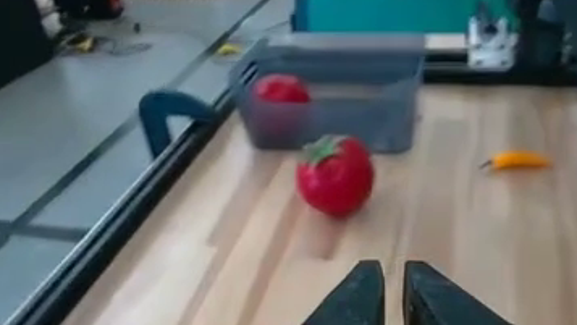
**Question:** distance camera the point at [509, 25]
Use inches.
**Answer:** approx. 28.7 in

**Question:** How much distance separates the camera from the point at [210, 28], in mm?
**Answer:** approx. 3983 mm

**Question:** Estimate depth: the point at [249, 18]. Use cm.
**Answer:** approx. 407.0 cm

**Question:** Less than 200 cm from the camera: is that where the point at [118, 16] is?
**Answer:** no

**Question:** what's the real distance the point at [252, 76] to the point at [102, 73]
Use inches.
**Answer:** approx. 123.3 in

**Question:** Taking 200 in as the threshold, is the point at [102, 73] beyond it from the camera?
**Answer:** no

